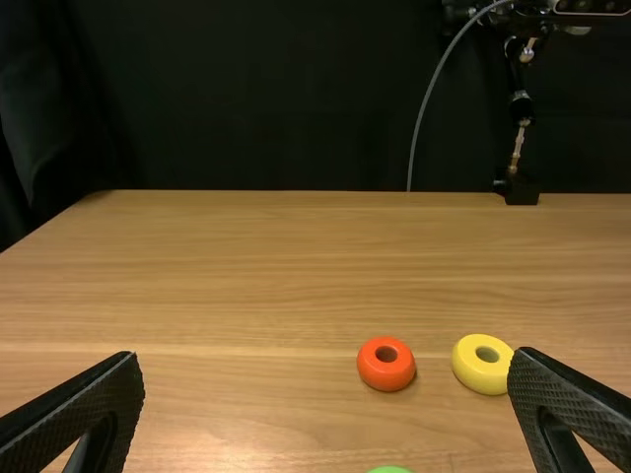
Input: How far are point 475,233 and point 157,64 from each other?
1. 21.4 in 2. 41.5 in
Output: 1.
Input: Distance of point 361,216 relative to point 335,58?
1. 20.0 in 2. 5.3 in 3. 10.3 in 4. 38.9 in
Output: 3.
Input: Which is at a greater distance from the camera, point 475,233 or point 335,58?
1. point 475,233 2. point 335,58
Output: 2.
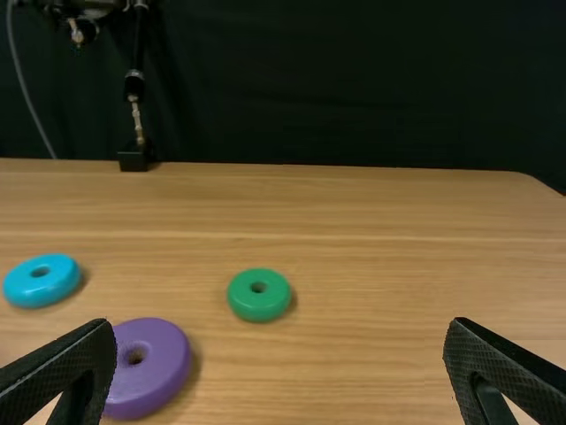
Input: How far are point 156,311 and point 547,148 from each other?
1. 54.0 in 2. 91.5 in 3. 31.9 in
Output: 3.
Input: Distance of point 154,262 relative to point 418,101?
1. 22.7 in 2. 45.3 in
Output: 1.
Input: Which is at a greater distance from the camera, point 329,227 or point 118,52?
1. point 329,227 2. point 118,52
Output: 2.
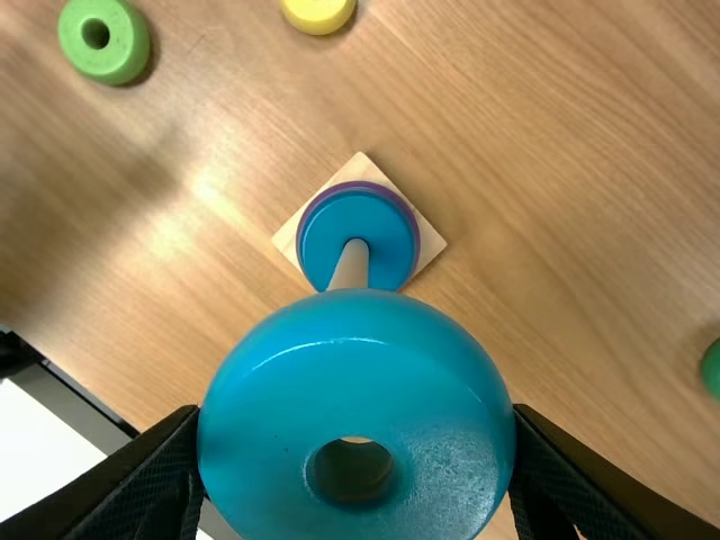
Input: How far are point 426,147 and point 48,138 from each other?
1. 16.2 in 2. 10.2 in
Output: 2.
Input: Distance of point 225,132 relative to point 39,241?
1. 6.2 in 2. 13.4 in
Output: 1.
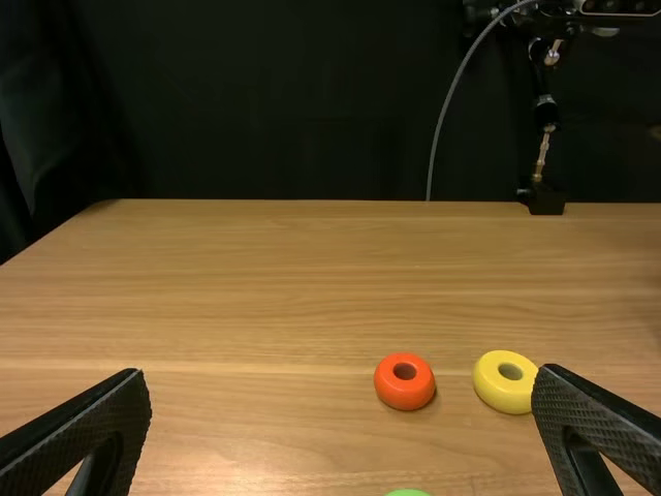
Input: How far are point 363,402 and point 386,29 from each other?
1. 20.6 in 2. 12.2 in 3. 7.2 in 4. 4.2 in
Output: 1.
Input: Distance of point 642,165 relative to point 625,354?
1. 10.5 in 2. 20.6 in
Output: 2.
